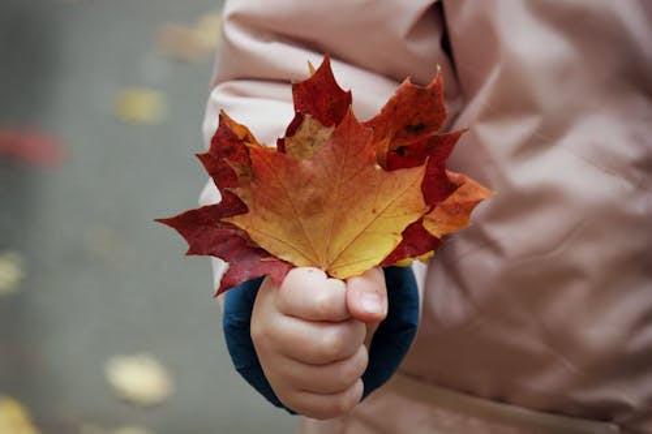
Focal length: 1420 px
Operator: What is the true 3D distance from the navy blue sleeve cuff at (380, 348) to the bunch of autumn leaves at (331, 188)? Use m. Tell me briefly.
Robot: Approximately 0.10m.
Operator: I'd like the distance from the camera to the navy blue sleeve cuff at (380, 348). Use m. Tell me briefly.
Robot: Somewhere near 0.65m.
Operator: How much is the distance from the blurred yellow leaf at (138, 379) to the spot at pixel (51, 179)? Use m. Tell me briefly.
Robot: Somewhere around 0.32m.
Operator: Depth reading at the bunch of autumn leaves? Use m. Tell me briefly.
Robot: It's about 0.59m away.
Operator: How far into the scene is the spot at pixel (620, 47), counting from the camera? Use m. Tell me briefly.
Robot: Depth: 0.69m.
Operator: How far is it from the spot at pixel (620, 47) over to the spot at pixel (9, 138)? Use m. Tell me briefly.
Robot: ~0.96m
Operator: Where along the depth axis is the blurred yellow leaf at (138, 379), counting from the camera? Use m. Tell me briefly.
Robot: Maybe 1.22m.
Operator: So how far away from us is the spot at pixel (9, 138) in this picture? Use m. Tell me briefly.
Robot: Depth: 1.52m.
